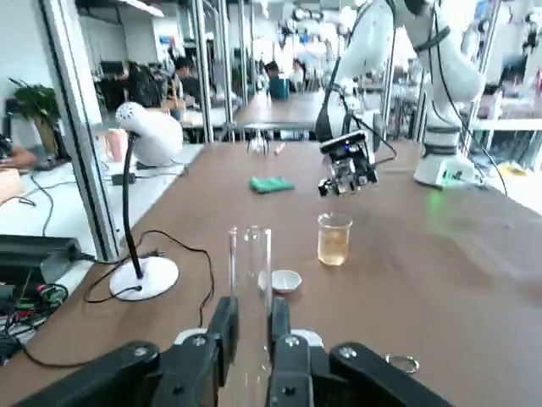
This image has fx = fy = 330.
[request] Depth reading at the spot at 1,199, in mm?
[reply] 1118 mm.
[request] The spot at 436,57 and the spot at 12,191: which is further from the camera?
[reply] The spot at 12,191.
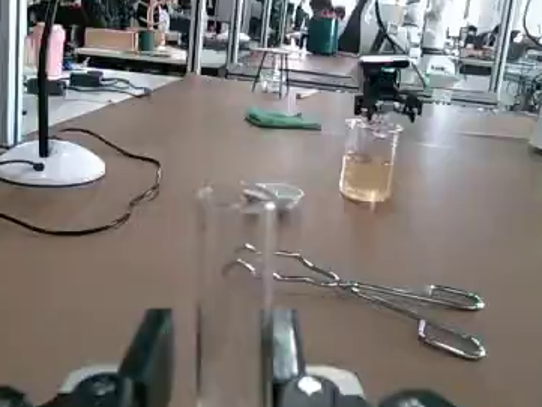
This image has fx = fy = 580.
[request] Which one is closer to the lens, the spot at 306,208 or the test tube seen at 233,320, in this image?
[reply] The test tube seen at 233,320.
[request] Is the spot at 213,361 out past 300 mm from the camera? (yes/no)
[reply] No.
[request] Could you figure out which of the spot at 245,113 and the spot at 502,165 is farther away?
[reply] The spot at 245,113.
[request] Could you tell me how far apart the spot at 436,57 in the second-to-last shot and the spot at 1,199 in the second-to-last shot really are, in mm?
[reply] 1506 mm.
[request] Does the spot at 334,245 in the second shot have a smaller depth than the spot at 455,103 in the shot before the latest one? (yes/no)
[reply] Yes.
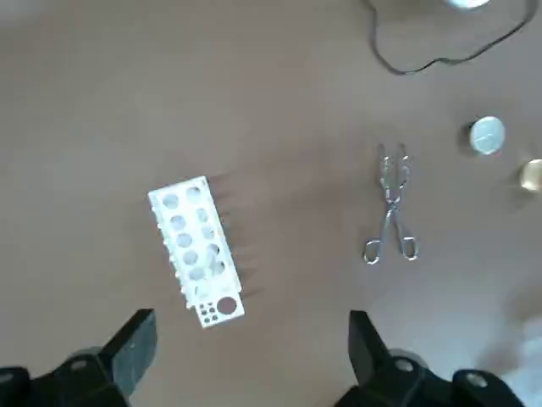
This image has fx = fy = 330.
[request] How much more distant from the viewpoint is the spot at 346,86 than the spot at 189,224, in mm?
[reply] 96 mm.
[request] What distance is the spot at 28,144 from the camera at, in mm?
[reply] 524 mm.
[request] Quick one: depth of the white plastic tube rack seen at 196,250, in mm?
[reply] 494 mm.
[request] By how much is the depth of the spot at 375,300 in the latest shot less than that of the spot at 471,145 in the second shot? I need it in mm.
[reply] 596 mm.
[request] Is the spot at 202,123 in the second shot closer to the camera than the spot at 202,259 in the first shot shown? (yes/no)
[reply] No.
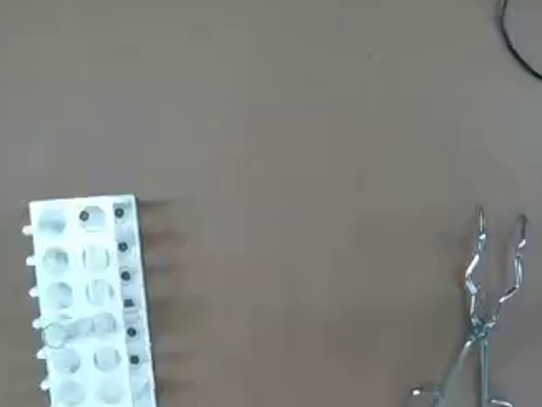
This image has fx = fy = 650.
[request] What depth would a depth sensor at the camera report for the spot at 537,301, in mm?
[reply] 622 mm.
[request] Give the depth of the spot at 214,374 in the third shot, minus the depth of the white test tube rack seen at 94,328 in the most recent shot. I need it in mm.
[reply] 110 mm.
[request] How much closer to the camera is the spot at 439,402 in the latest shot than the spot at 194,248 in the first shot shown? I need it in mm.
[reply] 191 mm.
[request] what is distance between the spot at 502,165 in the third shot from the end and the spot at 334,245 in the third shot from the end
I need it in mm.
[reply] 605 mm.
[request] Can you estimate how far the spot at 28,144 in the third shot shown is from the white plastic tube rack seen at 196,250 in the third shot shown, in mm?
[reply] 327 mm.
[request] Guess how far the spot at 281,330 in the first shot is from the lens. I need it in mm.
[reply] 120 mm.
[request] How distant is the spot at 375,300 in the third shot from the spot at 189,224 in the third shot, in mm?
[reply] 404 mm.
